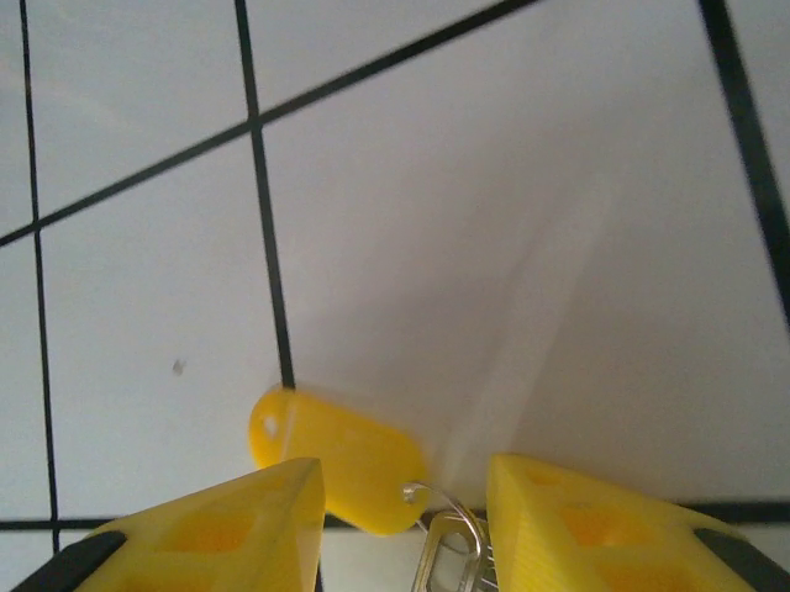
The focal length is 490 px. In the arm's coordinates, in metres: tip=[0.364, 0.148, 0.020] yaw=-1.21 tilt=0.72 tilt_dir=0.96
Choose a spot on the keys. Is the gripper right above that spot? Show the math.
Keys: pixel (447, 549)
Where the gripper would land: (423, 471)
Error right in the image ≈ 0.004 m
Error up in the image ≈ -0.015 m
Image right, in the arm's axes = (cos(yaw), sin(yaw)) = (cos(-1.21), sin(-1.21)) = (0.353, -0.936)
Image up, in the arm's axes = (-sin(yaw), cos(yaw)) = (0.936, 0.353)
Move = error right × image right + error up × image up = 0.004 × (0.353, -0.936) + (-0.015) × (0.936, 0.353) = (-0.013, -0.009) m
Goal = tip + move = (0.364, 0.148) + (-0.013, -0.009) = (0.351, 0.139) m
Length of the move = √((-0.013)² + (-0.009)²) = 0.016 m
Lined up (within 0.02 m)? 0.016 < 0.02, so yes
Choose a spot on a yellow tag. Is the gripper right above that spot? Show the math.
Yellow tag: pixel (335, 450)
Where the gripper would land: (423, 471)
Error right in the image ≈ -0.021 m
Error up in the image ≈ 0.003 m
Image right, in the arm's axes = (cos(yaw), sin(yaw)) = (cos(-1.21), sin(-1.21)) = (0.353, -0.936)
Image up, in the arm's axes = (-sin(yaw), cos(yaw)) = (0.936, 0.353)
Move = error right × image right + error up × image up = -0.021 × (0.353, -0.936) + 0.003 × (0.936, 0.353) = (-0.005, 0.021) m
Goal = tip + move = (0.364, 0.148) + (-0.005, 0.021) = (0.359, 0.169) m
Length of the move = √((-0.005)² + 0.021²) = 0.022 m
Lined up (within 0.02 m)? 0.022 ≥ 0.02, so no
